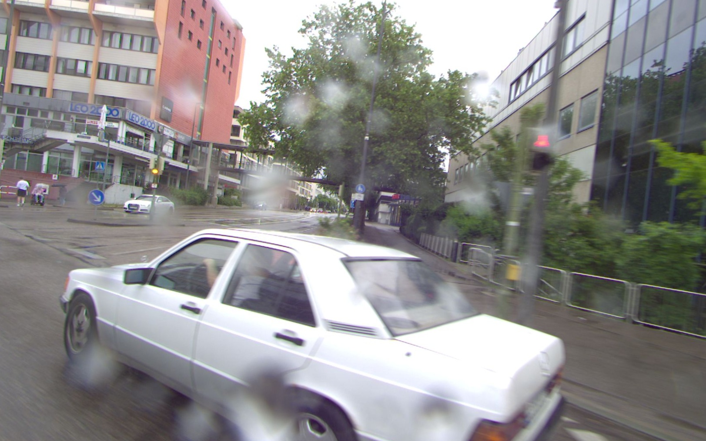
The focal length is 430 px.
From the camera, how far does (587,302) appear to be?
1074 cm

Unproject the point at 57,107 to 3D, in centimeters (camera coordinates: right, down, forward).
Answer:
(-3079, -1139, 4682)

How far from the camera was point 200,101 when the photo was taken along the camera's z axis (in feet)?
207

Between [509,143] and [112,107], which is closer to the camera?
[509,143]

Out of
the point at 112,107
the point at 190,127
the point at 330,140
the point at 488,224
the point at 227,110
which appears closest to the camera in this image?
the point at 488,224

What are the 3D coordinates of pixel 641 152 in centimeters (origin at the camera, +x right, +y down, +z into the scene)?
(1135, -258, 1624)

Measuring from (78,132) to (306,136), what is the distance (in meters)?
35.1

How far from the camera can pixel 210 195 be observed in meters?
58.8

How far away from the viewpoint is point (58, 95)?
53.2 metres

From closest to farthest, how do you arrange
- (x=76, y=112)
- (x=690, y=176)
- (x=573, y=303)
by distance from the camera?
(x=690, y=176)
(x=573, y=303)
(x=76, y=112)

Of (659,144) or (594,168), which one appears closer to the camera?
(659,144)

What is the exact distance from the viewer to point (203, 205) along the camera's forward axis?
58554 mm

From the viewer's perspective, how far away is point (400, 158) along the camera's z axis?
22941mm

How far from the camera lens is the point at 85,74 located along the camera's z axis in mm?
53147

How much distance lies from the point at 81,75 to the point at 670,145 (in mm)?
66523

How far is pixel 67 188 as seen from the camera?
3978 cm

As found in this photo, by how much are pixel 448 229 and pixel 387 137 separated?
6.54 metres

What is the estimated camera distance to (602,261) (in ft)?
33.2

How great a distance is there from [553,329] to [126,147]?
4581 centimetres

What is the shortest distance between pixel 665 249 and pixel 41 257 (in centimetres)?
1285

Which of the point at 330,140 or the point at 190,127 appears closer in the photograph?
the point at 330,140

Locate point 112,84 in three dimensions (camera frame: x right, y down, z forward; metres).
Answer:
(-28.36, -15.54, 52.63)

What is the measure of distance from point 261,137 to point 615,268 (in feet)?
70.1
